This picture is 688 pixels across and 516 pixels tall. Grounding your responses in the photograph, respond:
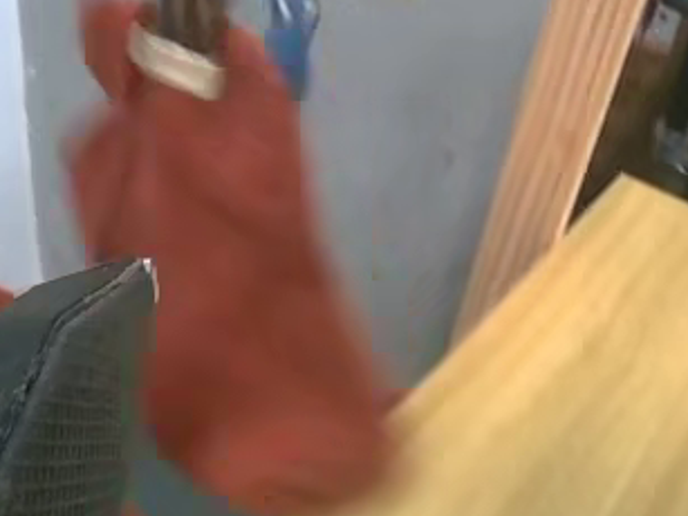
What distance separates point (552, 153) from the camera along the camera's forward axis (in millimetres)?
487

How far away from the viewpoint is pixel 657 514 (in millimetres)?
361

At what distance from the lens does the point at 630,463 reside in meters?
0.380

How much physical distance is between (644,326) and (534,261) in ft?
0.296

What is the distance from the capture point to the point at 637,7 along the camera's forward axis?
43.1cm

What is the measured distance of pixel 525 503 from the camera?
35.7cm

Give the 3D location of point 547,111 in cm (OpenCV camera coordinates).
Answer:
(11.0, -7.9, 47.3)

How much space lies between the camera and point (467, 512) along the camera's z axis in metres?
0.349

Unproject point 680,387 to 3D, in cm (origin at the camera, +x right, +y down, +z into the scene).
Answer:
(16.1, 6.2, 42.3)

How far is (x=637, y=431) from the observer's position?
15.55 inches

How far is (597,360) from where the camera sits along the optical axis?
429mm

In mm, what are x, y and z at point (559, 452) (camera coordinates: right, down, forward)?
(92, 83, 380)

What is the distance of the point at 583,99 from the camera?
0.464 metres
